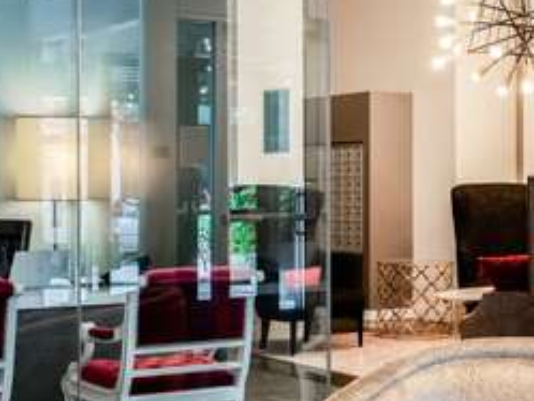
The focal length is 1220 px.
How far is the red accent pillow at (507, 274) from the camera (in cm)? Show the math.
Endpoints: (477, 272), (529, 272)
True size ≈ 32.2 cm
Apparent size = 529 - 477 = 52 px
Depth = focal length * true size / apparent size = 1220 * 32.2 / 52 = 755.5 cm
